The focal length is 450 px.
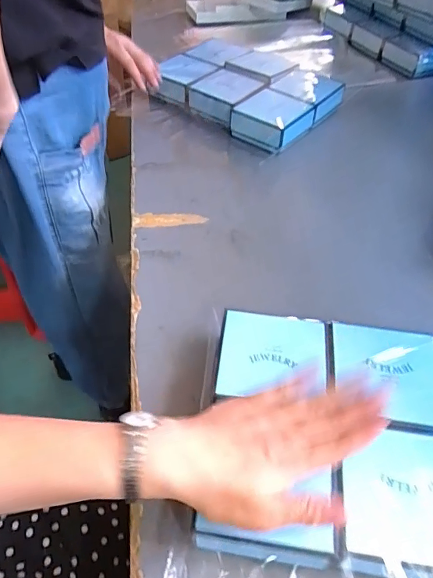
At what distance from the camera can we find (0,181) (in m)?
0.572

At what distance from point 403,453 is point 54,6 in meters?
0.548

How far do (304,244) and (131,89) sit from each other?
1.497 feet

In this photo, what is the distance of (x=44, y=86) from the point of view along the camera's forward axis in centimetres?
51.5

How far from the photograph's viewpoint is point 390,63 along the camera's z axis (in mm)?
1007

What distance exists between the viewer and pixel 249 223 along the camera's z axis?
0.620 meters

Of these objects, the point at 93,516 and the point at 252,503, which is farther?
the point at 93,516

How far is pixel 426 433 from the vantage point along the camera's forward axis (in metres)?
0.368

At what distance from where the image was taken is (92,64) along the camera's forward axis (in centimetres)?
57.9

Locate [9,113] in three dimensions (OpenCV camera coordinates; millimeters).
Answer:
(-207, -175, 439)

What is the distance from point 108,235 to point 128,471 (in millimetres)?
535

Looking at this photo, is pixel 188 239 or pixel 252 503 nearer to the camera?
pixel 252 503

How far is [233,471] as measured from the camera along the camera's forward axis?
0.296 metres

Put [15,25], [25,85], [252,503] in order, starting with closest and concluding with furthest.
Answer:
[252,503] → [15,25] → [25,85]

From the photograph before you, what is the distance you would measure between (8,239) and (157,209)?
0.247m

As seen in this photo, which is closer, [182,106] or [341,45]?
[182,106]

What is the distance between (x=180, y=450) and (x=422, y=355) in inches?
9.56

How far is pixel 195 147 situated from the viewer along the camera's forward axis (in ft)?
2.468

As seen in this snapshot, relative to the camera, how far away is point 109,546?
0.514m

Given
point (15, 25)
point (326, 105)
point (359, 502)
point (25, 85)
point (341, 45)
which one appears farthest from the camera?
point (341, 45)

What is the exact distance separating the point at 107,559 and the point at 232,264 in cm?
38.5

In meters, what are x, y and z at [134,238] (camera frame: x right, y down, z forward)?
(-0.109, -0.067, 0.585)

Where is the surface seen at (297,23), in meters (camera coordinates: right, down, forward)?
(0.208, -0.690, 1.186)
